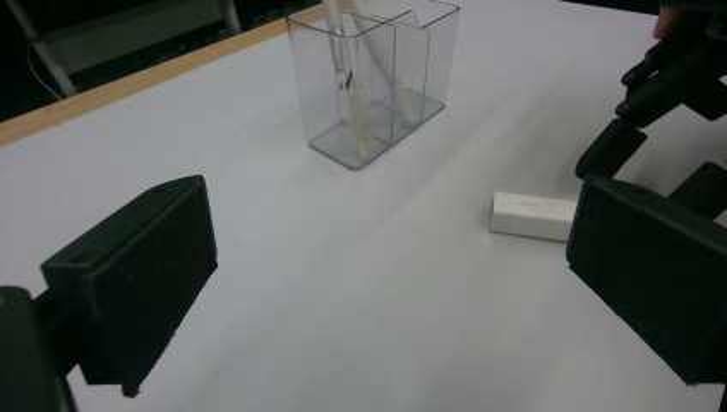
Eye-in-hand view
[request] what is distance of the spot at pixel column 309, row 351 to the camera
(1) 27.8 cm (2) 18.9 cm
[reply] (2) 18.9 cm
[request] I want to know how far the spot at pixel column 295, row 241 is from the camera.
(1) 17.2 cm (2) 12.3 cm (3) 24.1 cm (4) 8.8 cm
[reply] (3) 24.1 cm
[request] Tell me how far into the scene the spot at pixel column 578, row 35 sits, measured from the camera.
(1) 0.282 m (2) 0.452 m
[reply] (2) 0.452 m
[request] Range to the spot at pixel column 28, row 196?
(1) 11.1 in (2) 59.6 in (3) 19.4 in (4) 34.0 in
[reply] (1) 11.1 in
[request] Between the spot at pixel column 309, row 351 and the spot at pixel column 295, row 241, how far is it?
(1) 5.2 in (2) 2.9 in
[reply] (2) 2.9 in
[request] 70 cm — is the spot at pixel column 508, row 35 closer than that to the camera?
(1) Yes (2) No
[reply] (1) Yes
